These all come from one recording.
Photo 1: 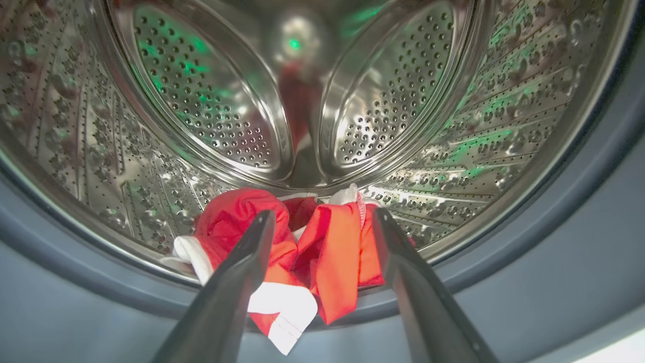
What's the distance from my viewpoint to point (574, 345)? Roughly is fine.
93 mm

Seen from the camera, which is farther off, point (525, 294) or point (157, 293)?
point (157, 293)

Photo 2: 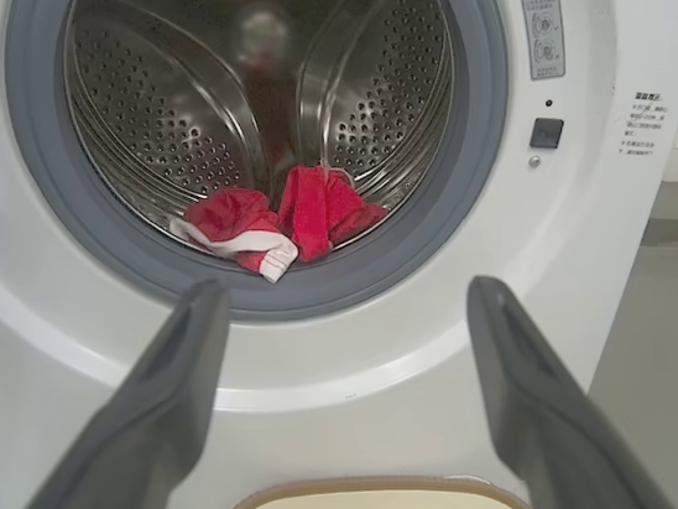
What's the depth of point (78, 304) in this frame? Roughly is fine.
451 mm

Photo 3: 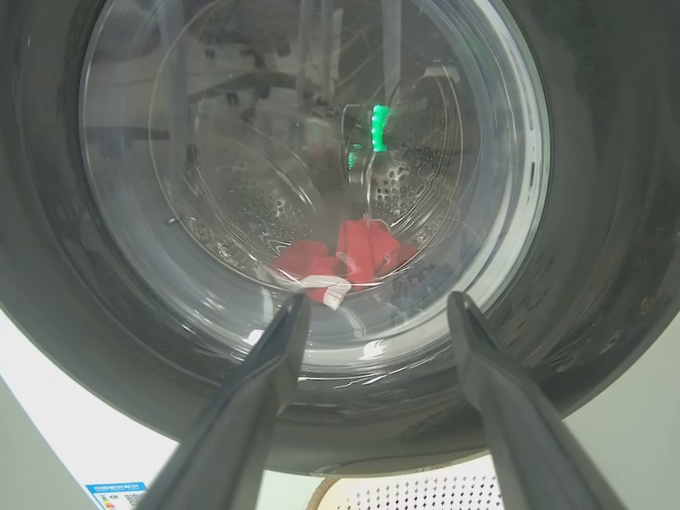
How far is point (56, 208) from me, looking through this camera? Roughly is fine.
250 mm

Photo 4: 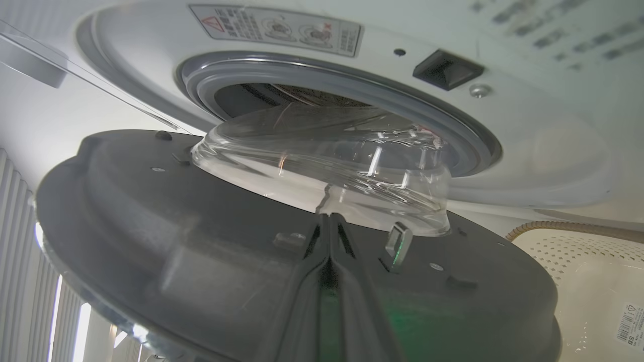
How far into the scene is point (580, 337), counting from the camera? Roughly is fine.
352 mm

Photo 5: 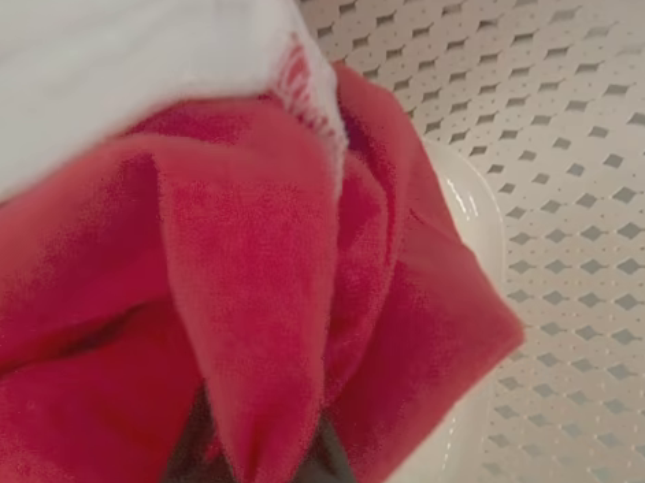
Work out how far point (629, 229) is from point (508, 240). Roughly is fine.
41 mm

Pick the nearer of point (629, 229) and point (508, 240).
point (629, 229)

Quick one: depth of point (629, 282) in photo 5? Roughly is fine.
199 mm

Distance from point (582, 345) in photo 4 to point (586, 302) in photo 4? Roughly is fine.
67 mm

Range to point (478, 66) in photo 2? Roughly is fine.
391 mm

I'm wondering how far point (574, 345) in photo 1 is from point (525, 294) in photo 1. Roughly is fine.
26 mm

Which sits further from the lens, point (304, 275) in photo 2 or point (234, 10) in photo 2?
point (234, 10) in photo 2

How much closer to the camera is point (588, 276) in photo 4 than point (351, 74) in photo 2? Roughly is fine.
338 mm

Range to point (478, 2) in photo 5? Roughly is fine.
166 mm

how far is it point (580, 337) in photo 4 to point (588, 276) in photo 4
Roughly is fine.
99 mm

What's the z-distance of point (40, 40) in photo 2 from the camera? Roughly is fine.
355 mm

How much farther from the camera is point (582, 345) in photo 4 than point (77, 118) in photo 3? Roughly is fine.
101 mm

